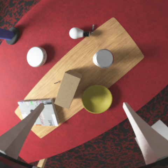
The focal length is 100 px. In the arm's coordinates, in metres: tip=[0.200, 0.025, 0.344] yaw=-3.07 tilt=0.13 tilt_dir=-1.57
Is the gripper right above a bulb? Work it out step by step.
Bulb: at (78, 33)
Where the gripper would land: (87, 74)
Offset right in the image: about -0.027 m
Offset up in the image: about 0.155 m
Image right, in the arm's axes = (cos(yaw), sin(yaw)) = (cos(-3.07), sin(-3.07)) = (-0.997, -0.072)
Image up, in the arm's axes = (-sin(yaw), cos(yaw)) = (0.072, -0.997)
Move = offset right * image right + offset up * image up = -0.027 * (-0.997, -0.072) + 0.155 * (0.072, -0.997) = (0.038, -0.153) m
Target = tip + move = (0.200, 0.025) + (0.038, -0.153) = (0.238, -0.128) m
Distance to move = sqrt(0.038^2 + (-0.153)^2) = 0.158 m
Lined up (within 0.02 m)? 0.158 >= 0.02, so no
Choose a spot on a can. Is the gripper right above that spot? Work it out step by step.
Can: at (103, 58)
Where the gripper would land: (87, 74)
Offset right in the image: about 0.048 m
Offset up in the image: about 0.059 m
Image right, in the arm's axes = (cos(yaw), sin(yaw)) = (cos(-3.07), sin(-3.07)) = (-0.997, -0.072)
Image up, in the arm's axes = (-sin(yaw), cos(yaw)) = (0.072, -0.997)
Move = offset right * image right + offset up * image up = 0.048 * (-0.997, -0.072) + 0.059 * (0.072, -0.997) = (-0.044, -0.062) m
Target = tip + move = (0.200, 0.025) + (-0.044, -0.062) = (0.156, -0.037) m
Distance to move = sqrt((-0.044)^2 + (-0.062)^2) = 0.076 m
Lined up (within 0.02 m)? 0.076 >= 0.02, so no
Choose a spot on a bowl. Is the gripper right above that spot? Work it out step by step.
Bowl: at (96, 99)
Where the gripper would land: (87, 74)
Offset right in the image: about 0.040 m
Offset up in the image: about -0.106 m
Image right, in the arm's axes = (cos(yaw), sin(yaw)) = (cos(-3.07), sin(-3.07)) = (-0.997, -0.072)
Image up, in the arm's axes = (-sin(yaw), cos(yaw)) = (0.072, -0.997)
Move = offset right * image right + offset up * image up = 0.040 * (-0.997, -0.072) + (-0.106) * (0.072, -0.997) = (-0.048, 0.103) m
Target = tip + move = (0.200, 0.025) + (-0.048, 0.103) = (0.152, 0.128) m
Distance to move = sqrt((-0.048)^2 + 0.103^2) = 0.114 m
Lined up (within 0.02 m)? 0.114 >= 0.02, so no
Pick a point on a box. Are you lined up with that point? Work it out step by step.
Box: at (67, 88)
Where the gripper would land: (87, 74)
Offset right in the image: about -0.058 m
Offset up in the image: about -0.032 m
Image right, in the arm's axes = (cos(yaw), sin(yaw)) = (cos(-3.07), sin(-3.07)) = (-0.997, -0.072)
Image up, in the arm's axes = (-sin(yaw), cos(yaw)) = (0.072, -0.997)
Move = offset right * image right + offset up * image up = -0.058 * (-0.997, -0.072) + (-0.032) * (0.072, -0.997) = (0.056, 0.036) m
Target = tip + move = (0.200, 0.025) + (0.056, 0.036) = (0.256, 0.061) m
Distance to move = sqrt(0.056^2 + 0.036^2) = 0.067 m
Lined up (within 0.02 m)? 0.067 >= 0.02, so no
